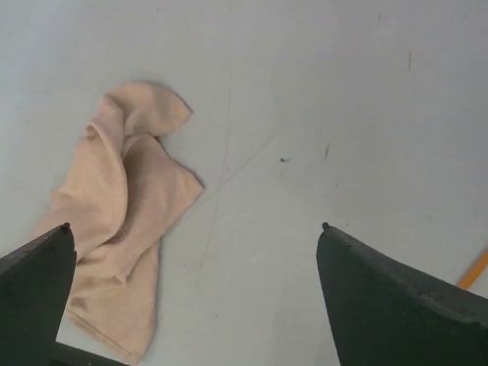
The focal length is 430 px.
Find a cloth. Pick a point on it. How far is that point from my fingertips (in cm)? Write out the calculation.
Where the fingertips would meet: at (194, 234), depth ≈ 14.9 cm
Cloth: at (127, 193), depth ≈ 45.9 cm
Forward = object depth - fingertip depth = 45.9 - 14.9 = 31.0 cm
Right of the fingertips ≈ -7.6 cm
Down from the fingertips ≈ -0.9 cm
Distance = √(forward² + right² + down²) = √(31.0² + (-7.6)² + (-0.9)²) = 31.9 cm
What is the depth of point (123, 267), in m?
0.475
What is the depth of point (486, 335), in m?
0.063
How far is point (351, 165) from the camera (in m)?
0.450
